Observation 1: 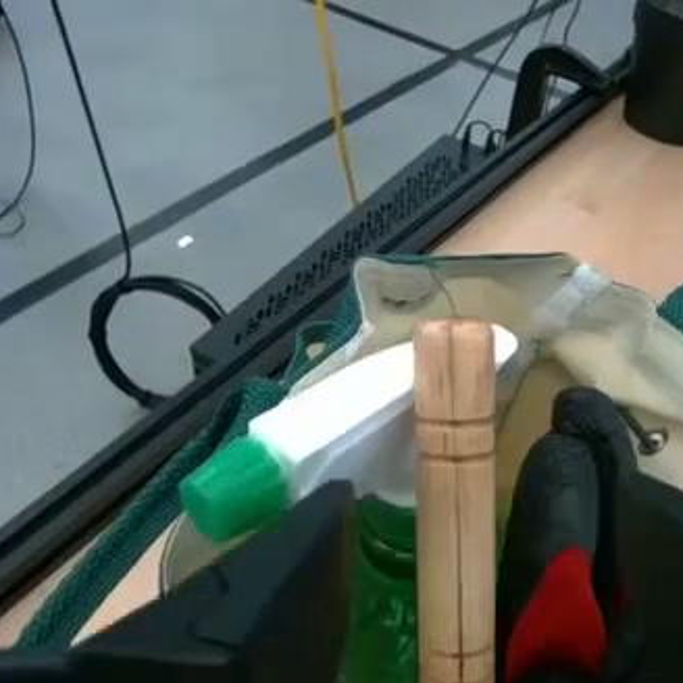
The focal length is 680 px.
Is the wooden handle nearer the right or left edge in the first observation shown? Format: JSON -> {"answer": "right"}
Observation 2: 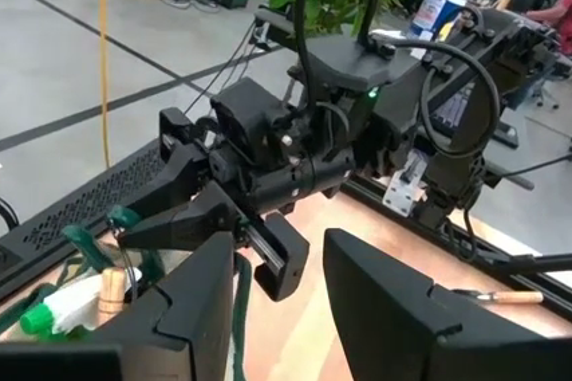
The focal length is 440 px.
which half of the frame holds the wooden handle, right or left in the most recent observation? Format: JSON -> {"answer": "left"}
